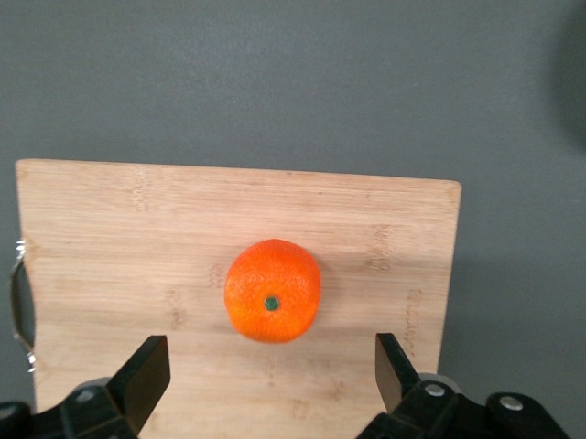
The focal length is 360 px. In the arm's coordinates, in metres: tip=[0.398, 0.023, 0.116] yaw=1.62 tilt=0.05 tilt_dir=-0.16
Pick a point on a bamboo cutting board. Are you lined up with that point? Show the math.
Bamboo cutting board: at (133, 244)
Spot straight below the gripper: (280, 309)
Gap right in the image: about -0.116 m
Gap up in the image: about 0.033 m
Image right, in the arm's axes = (cos(yaw), sin(yaw)) = (cos(1.62), sin(1.62)) = (-0.049, 0.999)
Image up, in the arm's axes = (-sin(yaw), cos(yaw)) = (-0.999, -0.049)
Move = gap right * image right + gap up * image up = -0.116 * (-0.049, 0.999) + 0.033 * (-0.999, -0.049) = (-0.027, -0.118) m
Target = tip + move = (0.398, 0.023) + (-0.027, -0.118) = (0.371, -0.095) m
Length of the move = sqrt((-0.027)^2 + (-0.118)^2) = 0.121 m
Lined up (within 0.02 m)? 0.121 >= 0.02, so no
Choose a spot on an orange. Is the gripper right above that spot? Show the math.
Orange: at (273, 279)
Spot straight below the gripper: (280, 309)
Gap right in the image: about -0.004 m
Gap up in the image: about 0.018 m
Image right, in the arm's axes = (cos(yaw), sin(yaw)) = (cos(1.62), sin(1.62)) = (-0.049, 0.999)
Image up, in the arm's axes = (-sin(yaw), cos(yaw)) = (-0.999, -0.049)
Move = gap right * image right + gap up * image up = -0.004 * (-0.049, 0.999) + 0.018 * (-0.999, -0.049) = (-0.018, -0.005) m
Target = tip + move = (0.398, 0.023) + (-0.018, -0.005) = (0.380, 0.018) m
Length of the move = sqrt((-0.018)^2 + (-0.005)^2) = 0.019 m
Lined up (within 0.02 m)? 0.019 < 0.02, so yes
